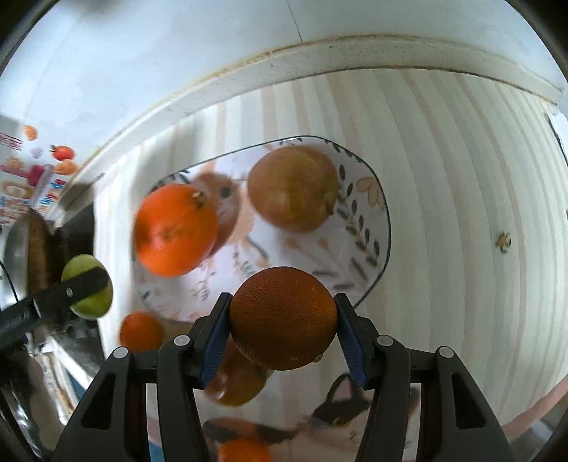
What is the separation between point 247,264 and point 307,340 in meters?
0.123

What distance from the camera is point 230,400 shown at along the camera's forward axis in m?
0.144

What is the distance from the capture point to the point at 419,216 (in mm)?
165

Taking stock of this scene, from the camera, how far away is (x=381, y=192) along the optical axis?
5.86 inches

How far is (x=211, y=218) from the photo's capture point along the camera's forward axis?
162mm

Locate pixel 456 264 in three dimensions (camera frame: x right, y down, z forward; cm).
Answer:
(15.5, 2.0, 15.0)

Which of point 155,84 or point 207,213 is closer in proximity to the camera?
point 207,213

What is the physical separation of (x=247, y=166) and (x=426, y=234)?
17.4cm

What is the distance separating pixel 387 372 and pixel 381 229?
0.115m

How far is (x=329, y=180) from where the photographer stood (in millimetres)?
141

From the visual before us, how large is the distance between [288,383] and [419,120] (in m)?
0.299

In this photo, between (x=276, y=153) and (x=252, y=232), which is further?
(x=252, y=232)

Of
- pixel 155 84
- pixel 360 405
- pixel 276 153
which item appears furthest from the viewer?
pixel 155 84

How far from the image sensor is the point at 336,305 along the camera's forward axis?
0.101 m

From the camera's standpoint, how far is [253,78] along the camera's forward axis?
211 mm

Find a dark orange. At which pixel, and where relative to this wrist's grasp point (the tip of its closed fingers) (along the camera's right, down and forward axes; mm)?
(282,318), offset (-1, -5, -42)

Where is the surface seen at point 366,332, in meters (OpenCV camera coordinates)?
(0.034, 0.036, 0.078)

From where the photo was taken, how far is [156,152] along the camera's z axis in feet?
0.896
